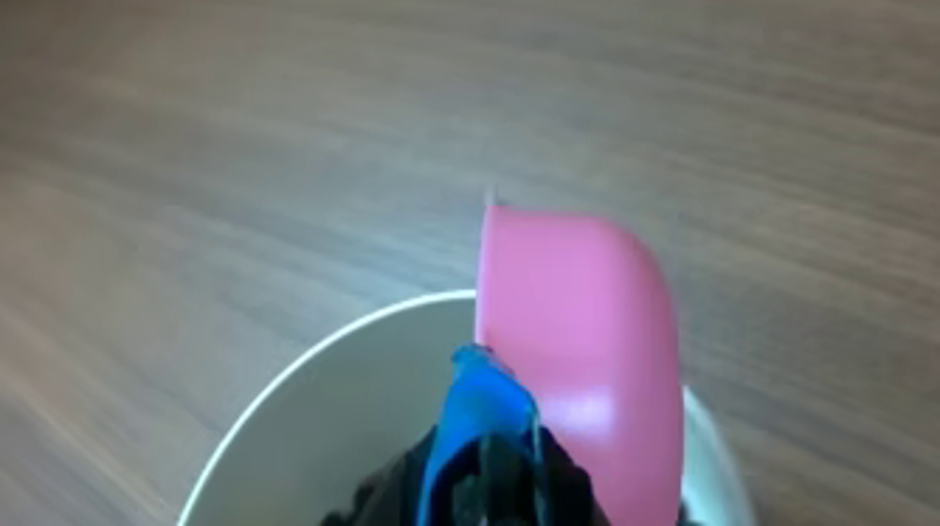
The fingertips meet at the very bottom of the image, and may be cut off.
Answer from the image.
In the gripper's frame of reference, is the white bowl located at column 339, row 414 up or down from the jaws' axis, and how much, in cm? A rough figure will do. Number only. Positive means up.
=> -12
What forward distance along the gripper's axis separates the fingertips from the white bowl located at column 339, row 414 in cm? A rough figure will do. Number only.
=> 16
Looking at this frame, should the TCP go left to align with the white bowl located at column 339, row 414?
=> yes
